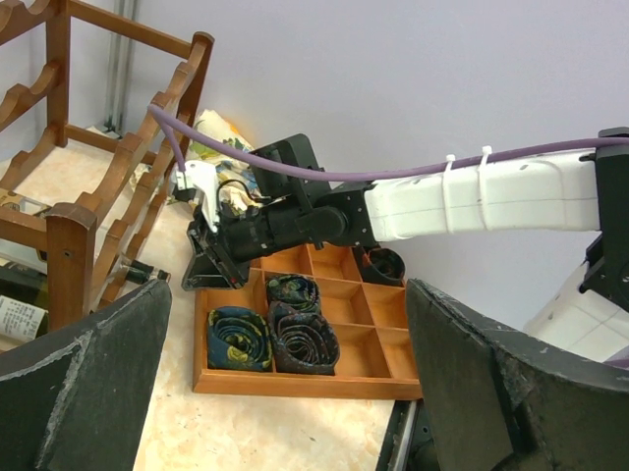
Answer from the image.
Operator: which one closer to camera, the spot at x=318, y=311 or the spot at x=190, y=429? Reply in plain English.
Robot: Checking the spot at x=318, y=311 against the spot at x=190, y=429, the one with less depth is the spot at x=190, y=429.
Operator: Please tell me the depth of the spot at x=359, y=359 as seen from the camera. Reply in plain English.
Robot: From where the picture was taken, the spot at x=359, y=359 is about 61.9 centimeters away.
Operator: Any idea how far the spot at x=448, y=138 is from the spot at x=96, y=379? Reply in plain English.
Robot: The spot at x=448, y=138 and the spot at x=96, y=379 sit about 64.9 centimeters from each other.
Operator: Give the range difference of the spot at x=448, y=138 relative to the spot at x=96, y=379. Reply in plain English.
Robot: Measured from the camera, the spot at x=448, y=138 sits behind the spot at x=96, y=379 by 57.1 centimeters.
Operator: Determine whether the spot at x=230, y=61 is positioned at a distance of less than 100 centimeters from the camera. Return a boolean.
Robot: True
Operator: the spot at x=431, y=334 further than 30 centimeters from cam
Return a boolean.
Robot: False
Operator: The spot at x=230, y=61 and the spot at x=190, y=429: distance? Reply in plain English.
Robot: The 3D distance between the spot at x=230, y=61 and the spot at x=190, y=429 comes to 57.3 centimeters.
